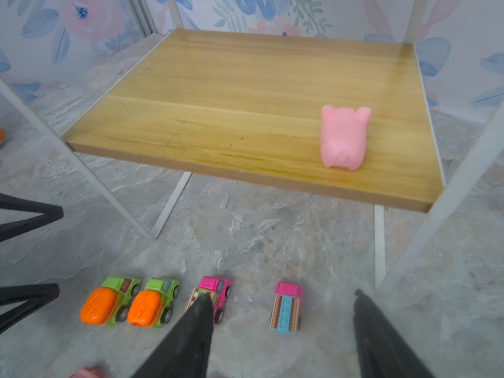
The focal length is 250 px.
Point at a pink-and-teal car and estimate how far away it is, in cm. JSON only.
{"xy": [285, 319], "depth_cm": 23.1}
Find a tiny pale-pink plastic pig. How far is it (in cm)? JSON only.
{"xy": [344, 124], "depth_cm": 15.9}
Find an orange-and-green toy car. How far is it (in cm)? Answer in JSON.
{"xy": [105, 309], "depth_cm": 24.3}
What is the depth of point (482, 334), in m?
0.246
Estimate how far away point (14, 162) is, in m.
0.416
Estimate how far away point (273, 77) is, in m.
0.244
